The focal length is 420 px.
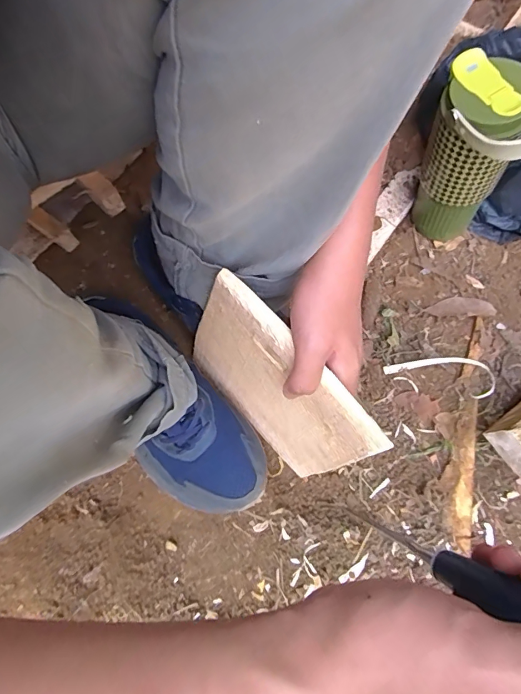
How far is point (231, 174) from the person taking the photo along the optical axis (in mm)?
217

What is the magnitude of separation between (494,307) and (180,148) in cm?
47.6

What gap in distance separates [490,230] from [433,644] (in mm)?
564

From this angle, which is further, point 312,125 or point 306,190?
point 306,190

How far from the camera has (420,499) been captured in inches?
18.12

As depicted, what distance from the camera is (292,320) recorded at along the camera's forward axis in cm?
30.6

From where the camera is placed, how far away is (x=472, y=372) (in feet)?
1.651

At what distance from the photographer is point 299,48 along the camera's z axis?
0.146 meters

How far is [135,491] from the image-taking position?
47.5 cm

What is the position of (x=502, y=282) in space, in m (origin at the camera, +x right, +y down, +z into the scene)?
(0.318, -0.084, 0.553)

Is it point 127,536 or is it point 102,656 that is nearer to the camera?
point 102,656

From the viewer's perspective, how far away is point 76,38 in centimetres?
19.4

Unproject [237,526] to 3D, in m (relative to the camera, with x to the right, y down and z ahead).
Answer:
(-0.025, 0.197, 0.464)

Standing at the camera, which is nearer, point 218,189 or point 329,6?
point 329,6

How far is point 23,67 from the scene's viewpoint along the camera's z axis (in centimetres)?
25.0

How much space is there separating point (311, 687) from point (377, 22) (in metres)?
0.236

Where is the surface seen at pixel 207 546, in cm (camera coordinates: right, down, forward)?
(-5.7, 21.6, 45.7)

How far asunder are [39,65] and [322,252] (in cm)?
20.1

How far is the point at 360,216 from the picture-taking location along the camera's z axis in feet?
0.965

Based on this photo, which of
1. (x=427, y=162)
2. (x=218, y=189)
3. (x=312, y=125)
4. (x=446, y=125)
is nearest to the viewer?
(x=312, y=125)

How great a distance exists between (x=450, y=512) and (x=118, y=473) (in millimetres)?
374

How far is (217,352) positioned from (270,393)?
7.7 centimetres

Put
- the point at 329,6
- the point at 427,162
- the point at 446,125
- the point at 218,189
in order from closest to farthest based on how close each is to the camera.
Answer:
the point at 329,6 < the point at 218,189 < the point at 446,125 < the point at 427,162
